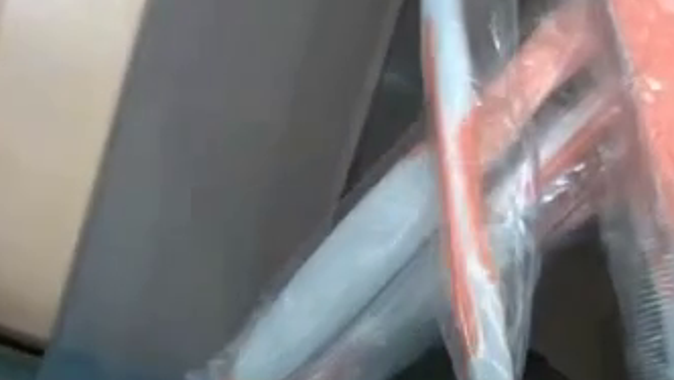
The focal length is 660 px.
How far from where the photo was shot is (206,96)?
180mm

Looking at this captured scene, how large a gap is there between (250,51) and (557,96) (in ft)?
0.29

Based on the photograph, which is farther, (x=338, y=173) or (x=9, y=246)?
(x=9, y=246)

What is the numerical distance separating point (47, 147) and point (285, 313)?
0.11 meters

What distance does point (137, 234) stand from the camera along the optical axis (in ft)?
0.60

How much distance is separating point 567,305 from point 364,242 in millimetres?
59

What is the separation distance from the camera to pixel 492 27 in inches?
4.66

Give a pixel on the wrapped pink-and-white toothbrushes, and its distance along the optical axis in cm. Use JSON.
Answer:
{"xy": [662, 139], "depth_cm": 10.6}

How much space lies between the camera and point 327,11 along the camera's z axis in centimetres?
17.1

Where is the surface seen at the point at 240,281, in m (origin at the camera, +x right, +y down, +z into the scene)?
(-0.025, 0.024, 0.173)

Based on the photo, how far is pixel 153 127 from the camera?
18.4cm

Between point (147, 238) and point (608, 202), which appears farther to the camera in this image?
point (147, 238)

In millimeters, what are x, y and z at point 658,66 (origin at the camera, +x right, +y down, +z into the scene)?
(55, -21, 109)

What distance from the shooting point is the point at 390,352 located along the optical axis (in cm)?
11.2

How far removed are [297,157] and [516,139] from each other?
0.07m

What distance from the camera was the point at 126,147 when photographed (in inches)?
7.30

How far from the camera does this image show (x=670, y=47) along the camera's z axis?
11.0 centimetres

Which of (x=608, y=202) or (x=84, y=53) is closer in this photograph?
(x=608, y=202)
